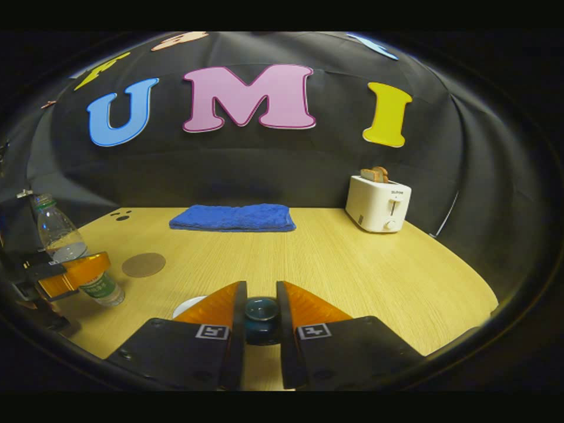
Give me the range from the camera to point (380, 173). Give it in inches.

Roughly 17.1 in.

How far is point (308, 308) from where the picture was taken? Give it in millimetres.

Roughly 94 mm.

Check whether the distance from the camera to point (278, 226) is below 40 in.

Yes.

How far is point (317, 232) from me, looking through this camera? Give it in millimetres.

Roughly 438 mm.

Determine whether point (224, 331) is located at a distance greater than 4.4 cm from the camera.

Yes.

